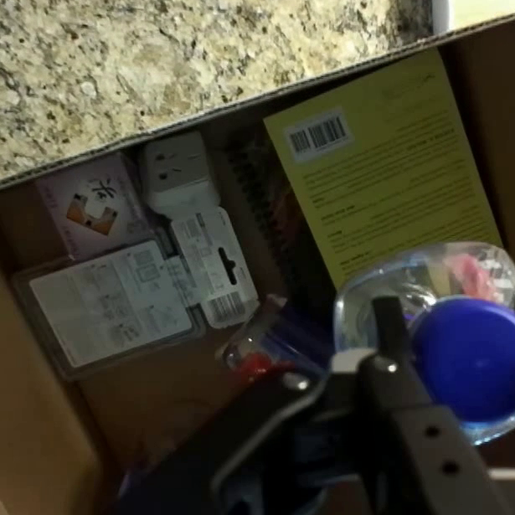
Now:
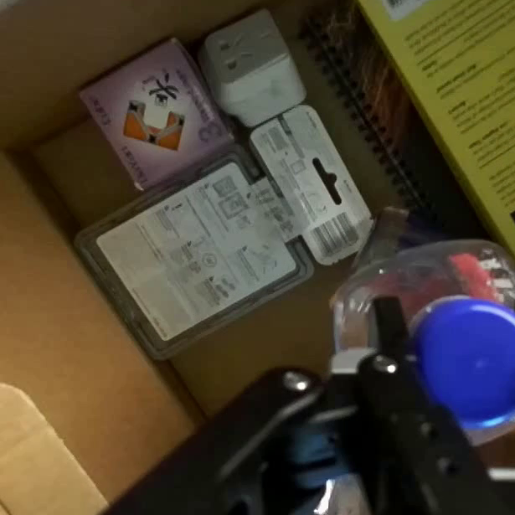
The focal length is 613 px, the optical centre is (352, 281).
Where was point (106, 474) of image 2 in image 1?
[9, 480]
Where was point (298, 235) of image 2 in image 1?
[197, 303]
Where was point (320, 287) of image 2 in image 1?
[208, 344]
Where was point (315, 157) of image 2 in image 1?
[220, 246]
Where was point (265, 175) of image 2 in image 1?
[177, 254]
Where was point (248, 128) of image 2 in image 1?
[169, 219]
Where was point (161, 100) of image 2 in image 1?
[100, 196]
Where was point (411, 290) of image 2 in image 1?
moved
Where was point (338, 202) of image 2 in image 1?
[234, 283]
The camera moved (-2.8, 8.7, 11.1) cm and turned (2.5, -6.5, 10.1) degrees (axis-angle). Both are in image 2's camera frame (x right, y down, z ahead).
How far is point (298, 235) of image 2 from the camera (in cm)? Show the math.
Match in image 1: (197, 303)
Lens distortion: small
With the camera's turn undone = (197, 303) rotated by (-2.5, 6.5, -10.1) degrees = (277, 349)
Parallax in y = 349 - 235 = 114 px
Pixels from centre = 349 - 281 = 68 px
Depth = (focal length * move down - pixels from centre * move ahead) / parallax = (613 * 8.7 - 68 * 11.1) / 114 = (5333.1 - 754.8) / 114 = 4578.3 / 114 = 40.2 cm
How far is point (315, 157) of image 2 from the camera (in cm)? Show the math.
Match in image 1: (220, 246)
Lens distortion: small
With the camera's turn undone = (220, 246) rotated by (-2.5, 6.5, -10.1) degrees = (289, 290)
Parallax in y = 290 - 157 = 133 px
Pixels from centre = 290 - 281 = 9 px
Depth = (focal length * move down - pixels from centre * move ahead) / parallax = (613 * 8.7 - 9 * 11.1) / 133 = (5333.1 - 99.9) / 133 = 5233.2 / 133 = 39.3 cm
